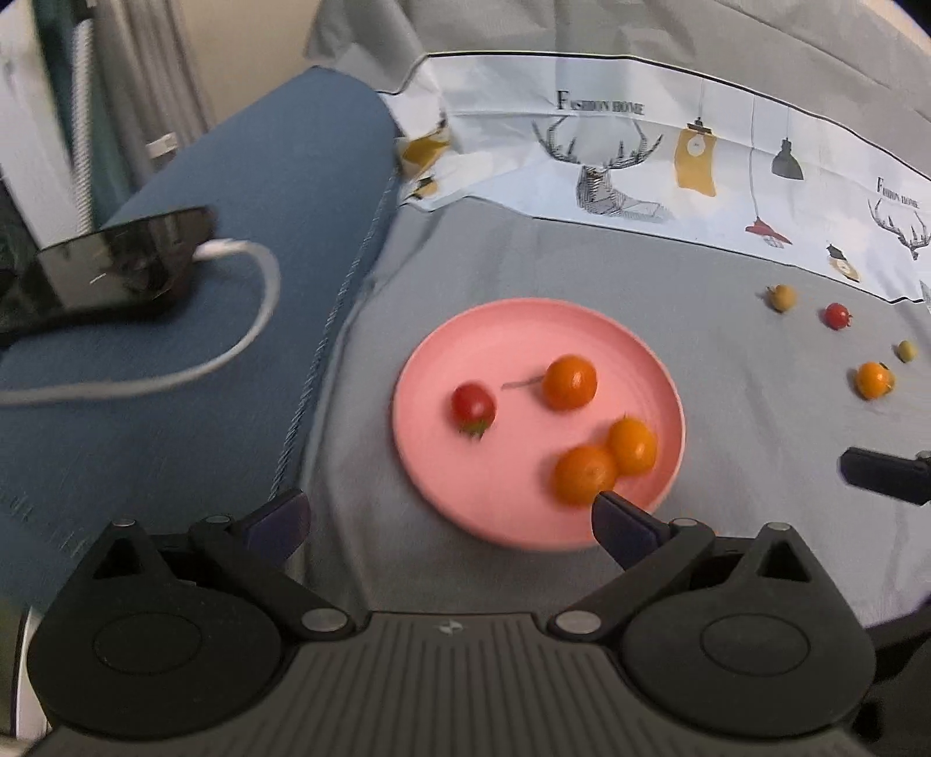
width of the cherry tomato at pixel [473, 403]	33 millimetres.
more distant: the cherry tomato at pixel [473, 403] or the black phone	The cherry tomato.
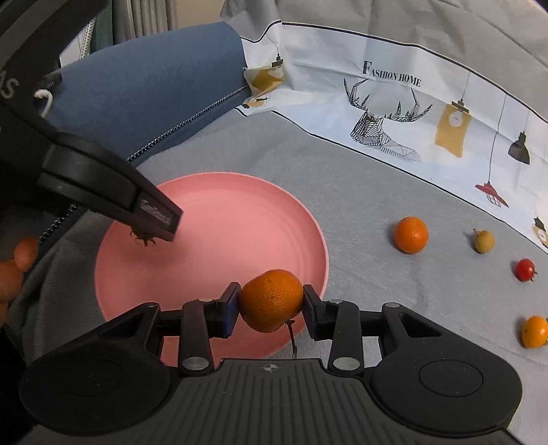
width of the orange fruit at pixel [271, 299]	34 millimetres.
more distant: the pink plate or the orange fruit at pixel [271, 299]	The pink plate.
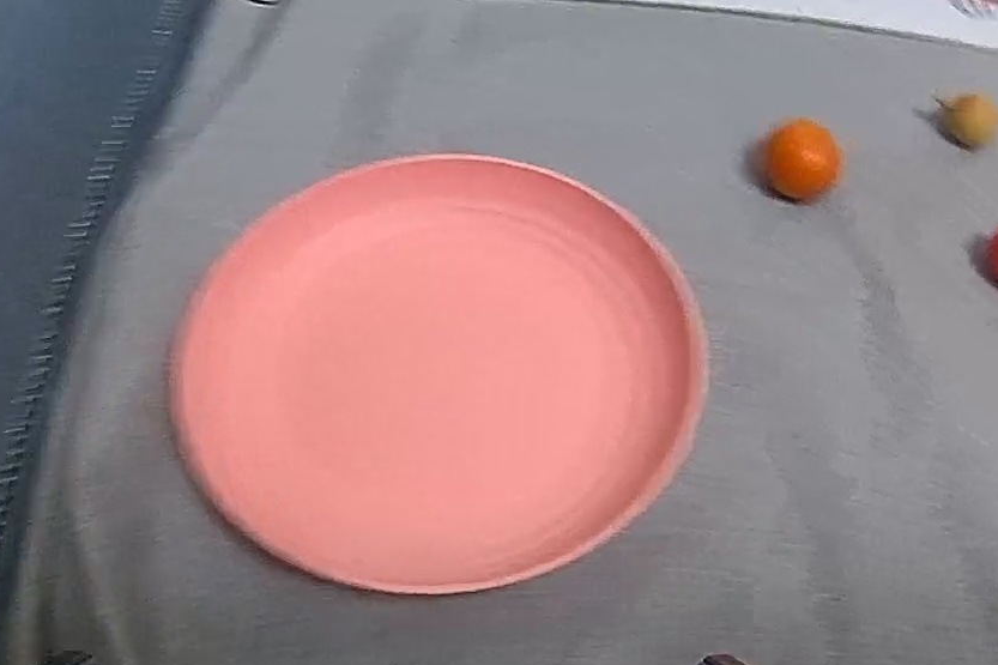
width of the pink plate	202 millimetres.
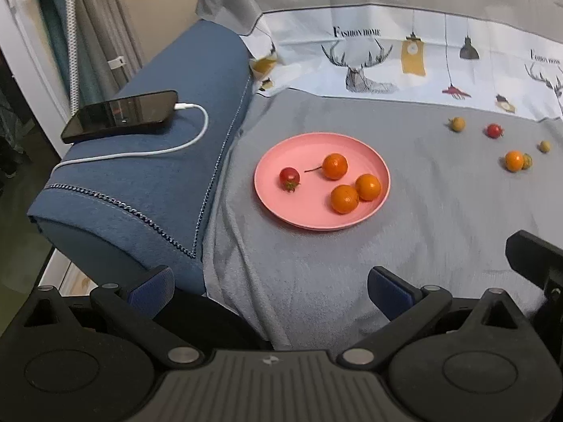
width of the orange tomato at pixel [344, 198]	39 millimetres.
